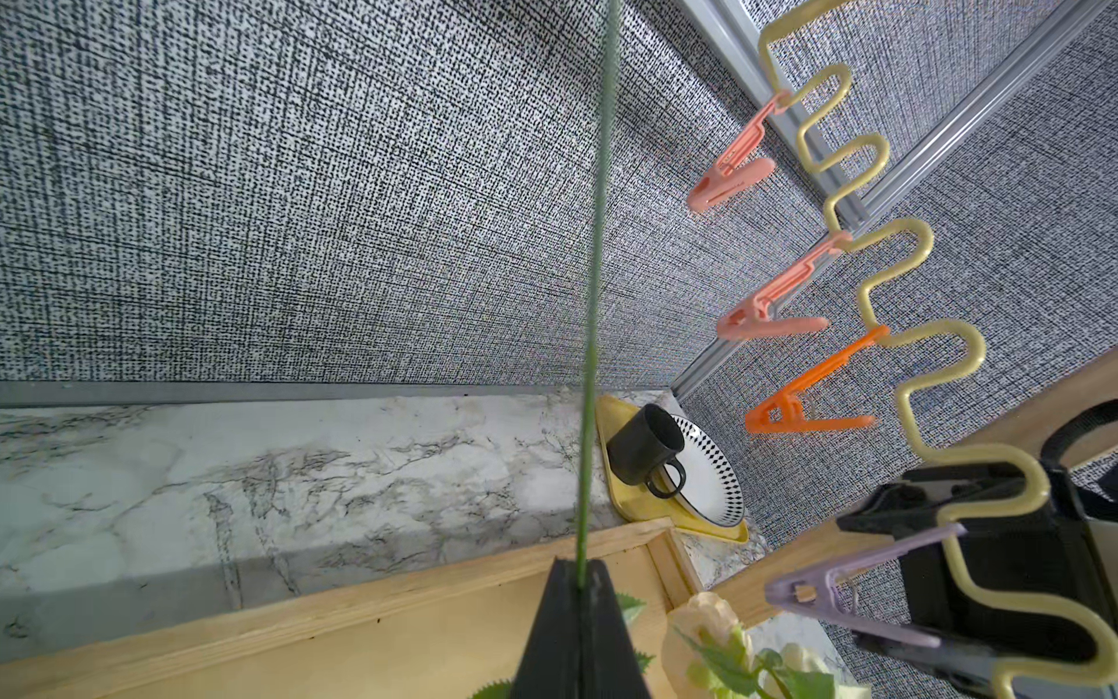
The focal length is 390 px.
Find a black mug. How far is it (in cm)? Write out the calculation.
Position in the image: (646, 445)
Opposite edges: (626, 483), (680, 430)
Apparent size = sqrt((680 - 626)^2 + (483 - 430)^2) = 76 px
Physical size ≈ 11.0 cm
Distance = focal length * physical size / apparent size = 390 * 11.0 / 76 = 56.4 cm
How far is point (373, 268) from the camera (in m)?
0.382
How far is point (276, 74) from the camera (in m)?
0.256
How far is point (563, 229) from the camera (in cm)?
45.7
